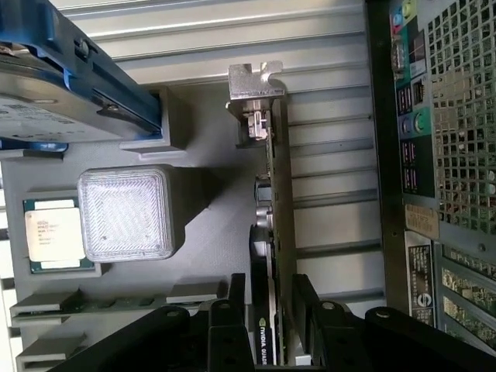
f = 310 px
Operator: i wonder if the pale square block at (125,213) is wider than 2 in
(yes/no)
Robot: No
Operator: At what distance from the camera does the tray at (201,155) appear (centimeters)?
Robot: 22.5 cm
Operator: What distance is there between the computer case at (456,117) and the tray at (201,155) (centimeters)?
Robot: 15.7 cm
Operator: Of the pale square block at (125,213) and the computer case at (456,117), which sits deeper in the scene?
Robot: The computer case
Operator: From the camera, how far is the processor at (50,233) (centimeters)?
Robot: 21.4 cm
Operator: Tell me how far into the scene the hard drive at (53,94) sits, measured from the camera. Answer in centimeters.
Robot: 10.9 cm
